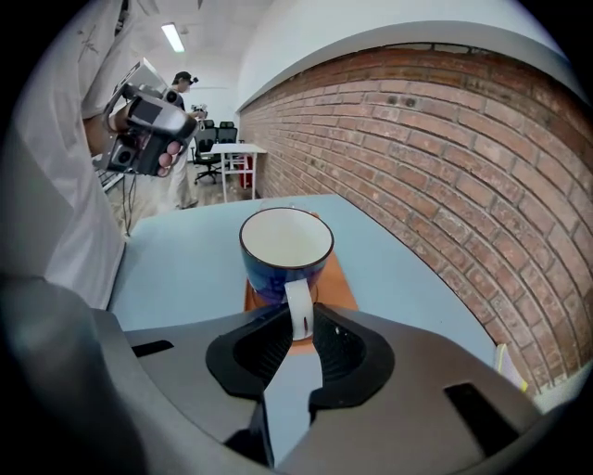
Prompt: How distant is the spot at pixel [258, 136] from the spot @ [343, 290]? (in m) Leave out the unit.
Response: 2.21

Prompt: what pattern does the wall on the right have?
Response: it has rows of reddish bricks with visible mortar lines between them.

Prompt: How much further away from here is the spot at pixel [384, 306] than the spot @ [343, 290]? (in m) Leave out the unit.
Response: 0.06

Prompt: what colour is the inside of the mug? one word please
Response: white

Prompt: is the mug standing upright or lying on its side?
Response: the mug is standing upright.

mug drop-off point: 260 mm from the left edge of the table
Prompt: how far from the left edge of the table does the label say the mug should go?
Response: the label says it should go 260 mm from the left edge.

